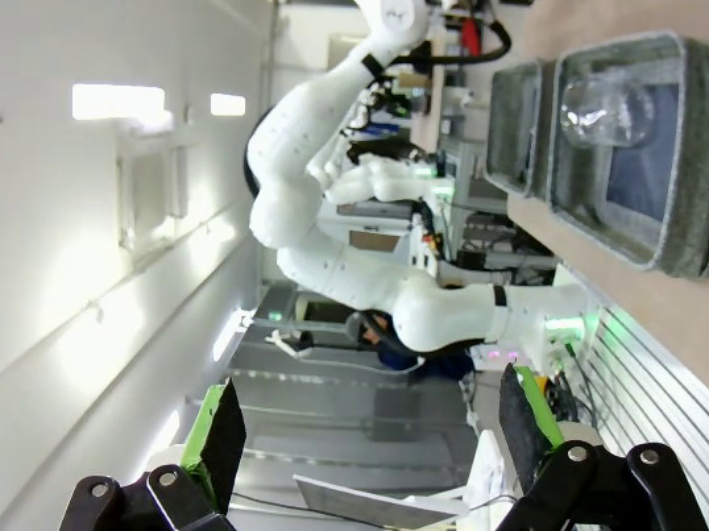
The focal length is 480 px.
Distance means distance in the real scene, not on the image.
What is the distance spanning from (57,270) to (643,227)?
2396 mm

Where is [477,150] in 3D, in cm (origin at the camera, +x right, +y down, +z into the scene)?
(61.1, -56.7, 229.6)

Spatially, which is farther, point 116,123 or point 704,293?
point 116,123

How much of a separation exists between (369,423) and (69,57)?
12.816 ft

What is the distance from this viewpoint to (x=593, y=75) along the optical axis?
547mm

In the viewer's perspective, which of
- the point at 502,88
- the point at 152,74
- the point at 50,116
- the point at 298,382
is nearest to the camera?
the point at 502,88

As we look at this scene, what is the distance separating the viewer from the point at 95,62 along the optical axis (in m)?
2.159

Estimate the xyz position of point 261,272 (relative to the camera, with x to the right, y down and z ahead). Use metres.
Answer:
(-1.261, 0.091, 6.478)

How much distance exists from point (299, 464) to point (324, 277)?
3474mm

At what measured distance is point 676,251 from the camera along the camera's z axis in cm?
35.5

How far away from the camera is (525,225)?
936 mm

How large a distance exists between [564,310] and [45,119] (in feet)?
7.215

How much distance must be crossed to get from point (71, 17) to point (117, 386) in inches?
86.90

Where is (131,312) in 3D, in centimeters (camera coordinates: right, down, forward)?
(-143.9, 30.9, 287.9)

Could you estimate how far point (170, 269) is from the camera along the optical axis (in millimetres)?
3515

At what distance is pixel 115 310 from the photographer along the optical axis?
2.662 meters

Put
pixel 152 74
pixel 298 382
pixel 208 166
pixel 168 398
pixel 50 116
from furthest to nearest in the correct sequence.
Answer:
1. pixel 298 382
2. pixel 208 166
3. pixel 168 398
4. pixel 152 74
5. pixel 50 116

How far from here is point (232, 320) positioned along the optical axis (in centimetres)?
533.6

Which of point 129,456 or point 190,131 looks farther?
point 190,131

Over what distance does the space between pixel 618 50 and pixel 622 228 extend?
219 mm

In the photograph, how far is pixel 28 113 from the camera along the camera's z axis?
1.696m

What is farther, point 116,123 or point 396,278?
point 116,123

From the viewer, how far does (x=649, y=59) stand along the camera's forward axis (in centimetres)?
44.5
